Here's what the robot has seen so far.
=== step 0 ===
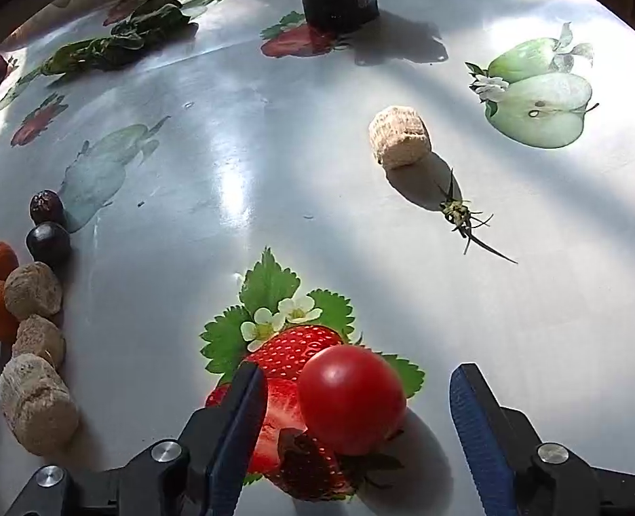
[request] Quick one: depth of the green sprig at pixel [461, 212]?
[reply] 15.7 centimeters.
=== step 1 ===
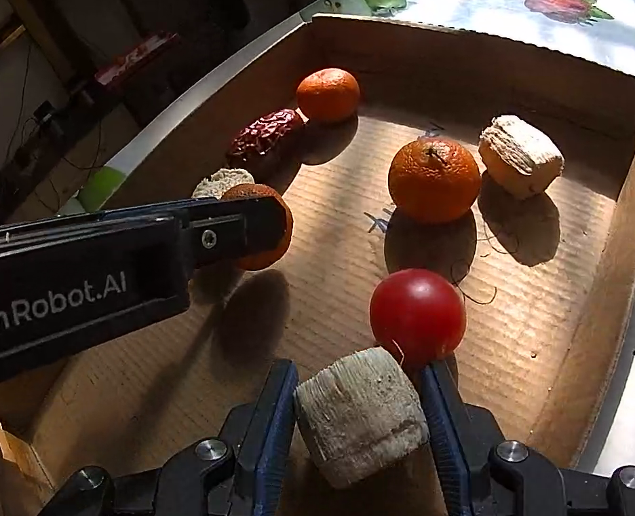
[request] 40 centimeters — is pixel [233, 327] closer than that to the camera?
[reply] Yes.
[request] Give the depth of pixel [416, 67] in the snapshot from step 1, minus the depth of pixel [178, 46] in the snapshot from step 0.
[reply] -11.5 centimeters.
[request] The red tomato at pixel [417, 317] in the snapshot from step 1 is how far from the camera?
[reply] 11.6 centimeters.
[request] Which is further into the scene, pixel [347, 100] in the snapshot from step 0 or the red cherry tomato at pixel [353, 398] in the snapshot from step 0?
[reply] Pixel [347, 100] in the snapshot from step 0.
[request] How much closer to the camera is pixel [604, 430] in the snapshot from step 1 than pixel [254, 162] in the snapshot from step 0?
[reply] 10.0 centimeters.
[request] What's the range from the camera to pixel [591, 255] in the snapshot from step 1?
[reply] 13.4 centimeters.
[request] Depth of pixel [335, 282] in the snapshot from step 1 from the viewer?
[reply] 16.0 centimeters.
